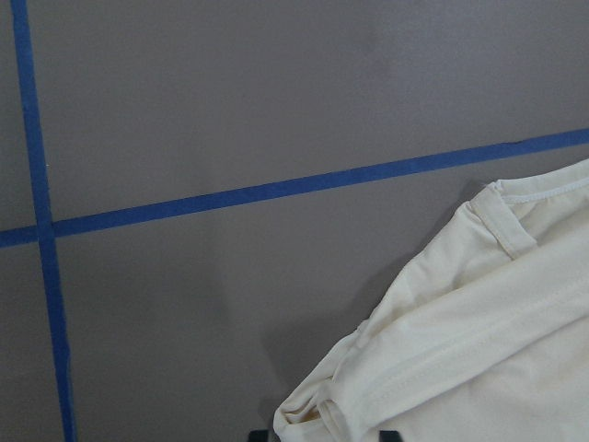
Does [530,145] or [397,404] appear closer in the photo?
[397,404]

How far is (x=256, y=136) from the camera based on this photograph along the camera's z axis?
279 millimetres

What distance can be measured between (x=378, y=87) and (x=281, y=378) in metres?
0.198

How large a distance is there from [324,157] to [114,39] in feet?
0.527

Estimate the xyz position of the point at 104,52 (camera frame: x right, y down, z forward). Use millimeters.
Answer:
(-126, -113, 283)

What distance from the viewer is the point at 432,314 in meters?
0.251

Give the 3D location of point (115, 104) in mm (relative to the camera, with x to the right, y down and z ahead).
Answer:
(-117, -77, 278)

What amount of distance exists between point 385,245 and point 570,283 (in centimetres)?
11.1

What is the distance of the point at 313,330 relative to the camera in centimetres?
26.5

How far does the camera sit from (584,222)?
0.265 metres

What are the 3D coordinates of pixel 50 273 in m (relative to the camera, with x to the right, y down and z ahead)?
(-0.151, 0.031, 0.263)

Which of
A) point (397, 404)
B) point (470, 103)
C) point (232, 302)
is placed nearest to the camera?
point (397, 404)

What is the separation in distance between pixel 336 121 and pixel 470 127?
8.9cm

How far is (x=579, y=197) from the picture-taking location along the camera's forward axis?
271mm

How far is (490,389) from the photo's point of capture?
10.03 inches

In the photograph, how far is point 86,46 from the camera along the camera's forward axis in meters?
0.282

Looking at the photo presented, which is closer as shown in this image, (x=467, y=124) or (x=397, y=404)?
(x=397, y=404)

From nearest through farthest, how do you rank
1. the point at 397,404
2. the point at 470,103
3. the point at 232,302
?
the point at 397,404 → the point at 232,302 → the point at 470,103

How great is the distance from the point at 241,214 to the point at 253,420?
0.412ft

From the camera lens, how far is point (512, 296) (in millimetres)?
255

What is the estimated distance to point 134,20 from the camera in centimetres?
28.6

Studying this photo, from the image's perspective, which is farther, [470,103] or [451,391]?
[470,103]

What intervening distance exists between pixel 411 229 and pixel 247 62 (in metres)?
0.155
